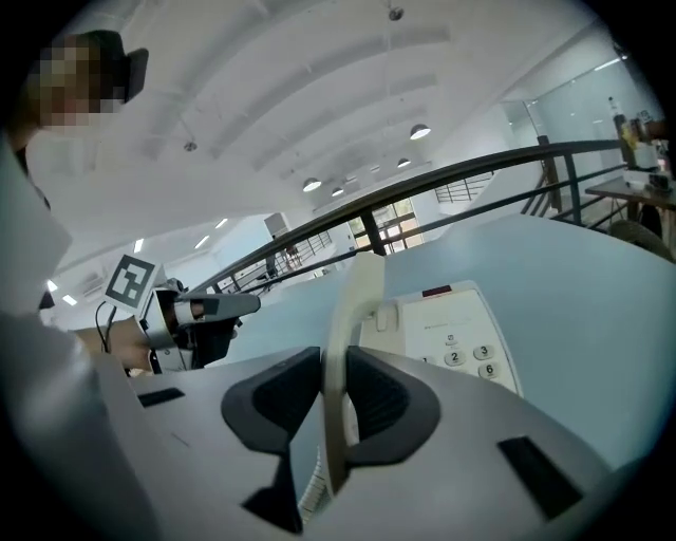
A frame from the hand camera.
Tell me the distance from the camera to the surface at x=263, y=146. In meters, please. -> ~3.29 m.
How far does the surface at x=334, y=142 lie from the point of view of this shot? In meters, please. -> ~4.21 m.
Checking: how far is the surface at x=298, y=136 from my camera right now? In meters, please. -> ~3.51 m.
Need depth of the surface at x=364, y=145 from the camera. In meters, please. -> ~4.71 m.
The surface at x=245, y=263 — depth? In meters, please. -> ~1.01 m.
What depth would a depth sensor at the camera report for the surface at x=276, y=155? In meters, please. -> ~3.86 m.
